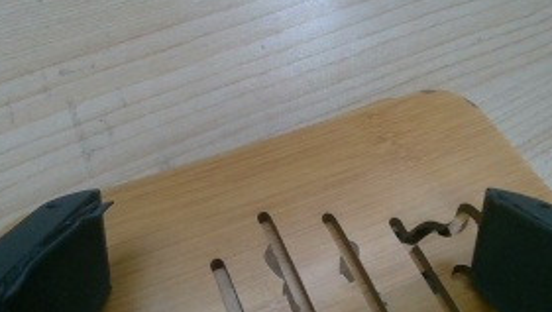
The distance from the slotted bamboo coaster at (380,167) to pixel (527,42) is 3.5 inches.
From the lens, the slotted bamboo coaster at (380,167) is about 4.7 inches away.
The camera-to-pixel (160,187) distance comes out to 4.4 inches.
